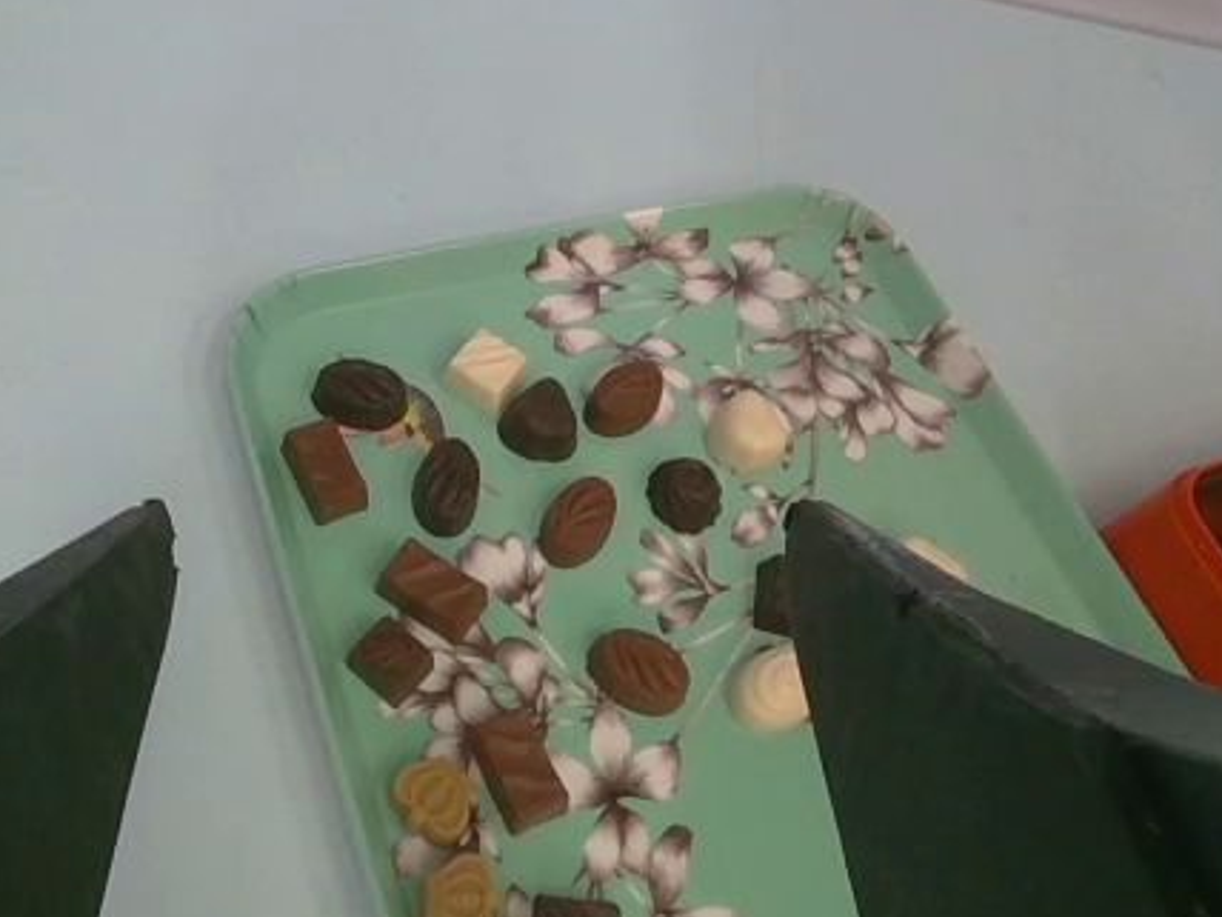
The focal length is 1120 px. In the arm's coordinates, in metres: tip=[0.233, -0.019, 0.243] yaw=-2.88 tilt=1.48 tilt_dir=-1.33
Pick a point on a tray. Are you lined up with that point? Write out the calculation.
Tray: pixel (780, 289)
Going straight down, the gripper lands at: (373, 867)
Offset right in the picture ~ 0.169 m
Offset up in the picture ~ 0.247 m
Picture right, in the arm's axes = (cos(yaw), sin(yaw)) = (cos(-2.88), sin(-2.88)) = (-0.966, -0.259)
Picture up, in the arm's axes = (-sin(yaw), cos(yaw)) = (0.259, -0.966)
Move = offset right * picture right + offset up * picture up = 0.169 * (-0.966, -0.259) + 0.247 * (0.259, -0.966) = (-0.099, -0.282) m
Goal = tip + move = (0.233, -0.019) + (-0.099, -0.282) = (0.134, -0.301) m
Distance to move = sqrt((-0.099)**2 + (-0.282)**2) = 0.299 m
Lined up (within 0.02 m)? 0.299 >= 0.02, so no
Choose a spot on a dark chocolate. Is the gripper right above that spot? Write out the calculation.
Dark chocolate: pixel (541, 418)
Going straight down, the gripper lands at: (373, 867)
Offset right in the picture ~ 0.055 m
Offset up in the picture ~ 0.159 m
Picture right, in the arm's axes = (cos(yaw), sin(yaw)) = (cos(-2.88), sin(-2.88)) = (-0.966, -0.259)
Picture up, in the arm's axes = (-sin(yaw), cos(yaw)) = (0.259, -0.966)
Move = offset right * picture right + offset up * picture up = 0.055 * (-0.966, -0.259) + 0.159 * (0.259, -0.966) = (-0.012, -0.168) m
Goal = tip + move = (0.233, -0.019) + (-0.012, -0.168) = (0.221, -0.187) m
Distance to move = sqrt((-0.012)**2 + (-0.168)**2) = 0.168 m
Lined up (within 0.02 m)? 0.168 >= 0.02, so no
